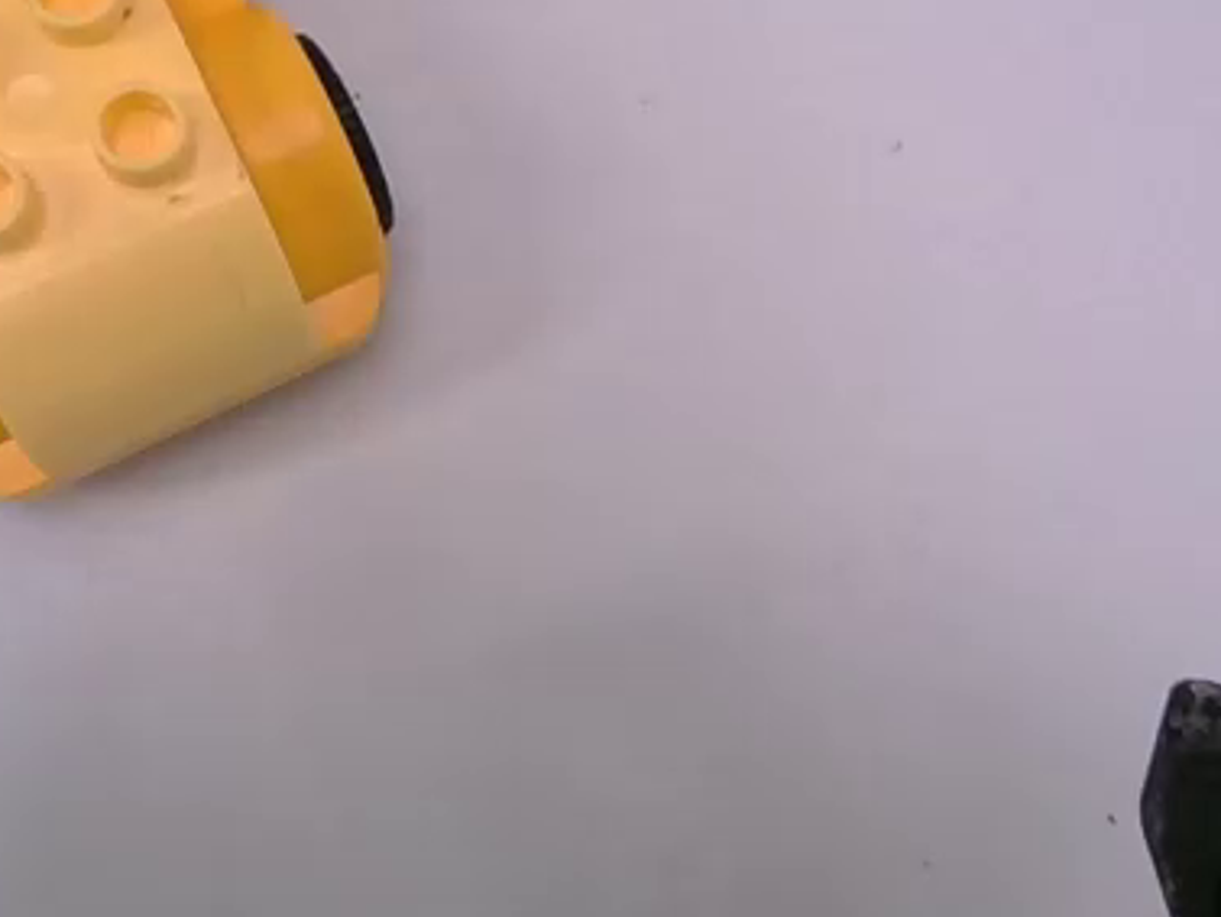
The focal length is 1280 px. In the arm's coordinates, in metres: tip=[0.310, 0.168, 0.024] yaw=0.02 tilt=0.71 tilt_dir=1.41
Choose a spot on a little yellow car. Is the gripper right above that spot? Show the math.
Little yellow car: pixel (21, 72)
Going straight down, the gripper lands at: (459, 703)
Offset right in the picture: about -0.048 m
Offset up in the picture: about 0.062 m
Picture right, in the arm's axes = (cos(yaw), sin(yaw)) = (cos(0.02), sin(0.02)) = (1.000, 0.020)
Picture up, in the arm's axes = (-sin(yaw), cos(yaw)) = (-0.020, 1.000)
Move = offset right * picture right + offset up * picture up = -0.048 * (1.000, 0.020) + 0.062 * (-0.020, 1.000) = (-0.049, 0.061) m
New position = tip + move = (0.310, 0.168) + (-0.049, 0.061) = (0.261, 0.229) m
Length of the move = sqrt((-0.049)^2 + 0.061^2) = 0.078 m
Lined up (within 0.02 m)? 0.078 >= 0.02, so no
